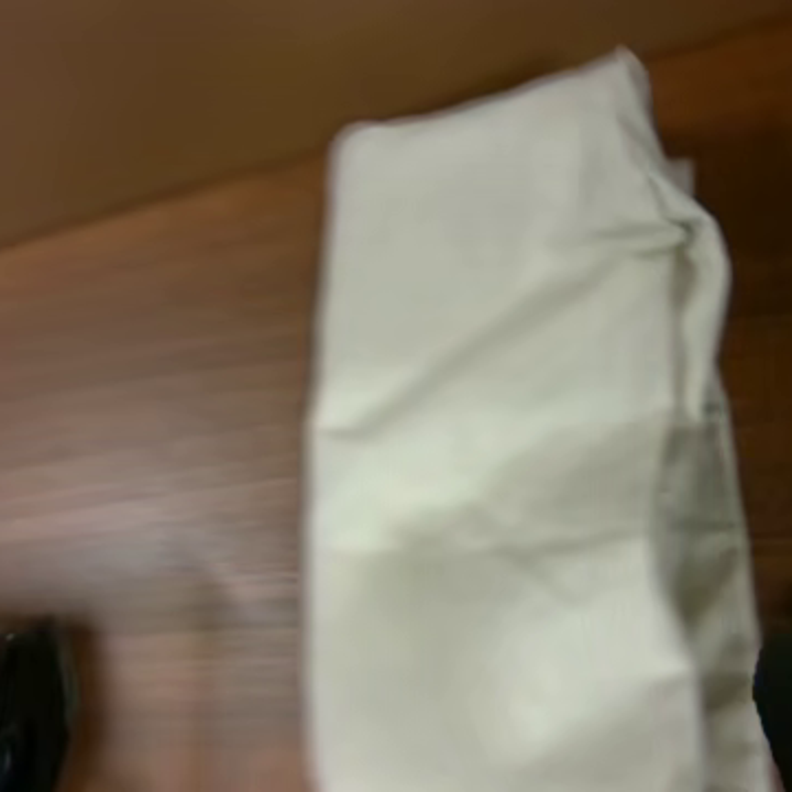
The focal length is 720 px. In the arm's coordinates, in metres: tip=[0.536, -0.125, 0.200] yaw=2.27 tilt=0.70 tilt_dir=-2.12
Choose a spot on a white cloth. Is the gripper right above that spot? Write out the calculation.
White cloth: pixel (533, 625)
Spot straight below the gripper: (555, 595)
Offset right in the image ≈ -0.009 m
Offset up in the image ≈ -0.011 m
Image right, in the arm's axes = (cos(yaw), sin(yaw)) = (cos(2.27), sin(2.27)) = (-0.644, 0.765)
Image up, in the arm's axes = (-sin(yaw), cos(yaw)) = (-0.765, -0.644)
Move = offset right × image right + offset up × image up = -0.009 × (-0.644, 0.765) + (-0.011) × (-0.765, -0.644) = (0.014, 0.000) m
Target = tip + move = (0.536, -0.125) + (0.014, 0.000) = (0.550, -0.125) m
Length of the move = √(0.014² + 0.000²) = 0.014 m
Lined up (within 0.02 m)? 0.014 < 0.02, so yes
